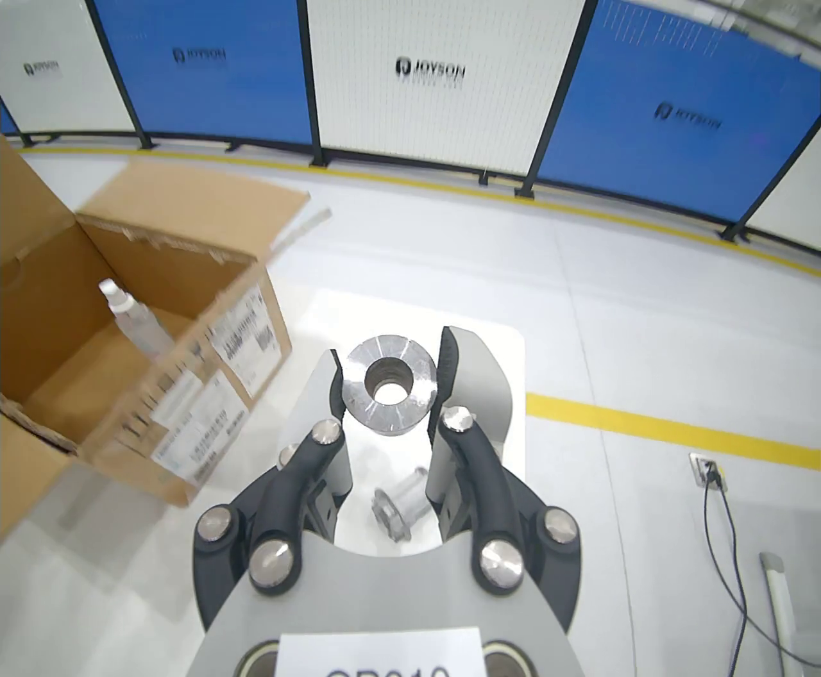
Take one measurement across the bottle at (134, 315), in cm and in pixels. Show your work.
Physical span ≈ 3.8 cm
Edges: (120, 329), (145, 305)
Span in the image = √((145 - 120)² + (329 - 305)²) = 35 px
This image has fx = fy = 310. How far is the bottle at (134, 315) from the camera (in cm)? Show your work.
Depth = focal length × physical span / span in the image = 310 × 3.8 / 35 = 33.7 cm
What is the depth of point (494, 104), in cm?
179.3
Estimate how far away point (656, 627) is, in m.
0.731
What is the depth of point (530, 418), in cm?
107.8
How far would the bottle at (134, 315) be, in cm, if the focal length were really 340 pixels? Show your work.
Depth = focal length × physical span / span in the image = 340 × 3.8 / 35 = 36.9 cm
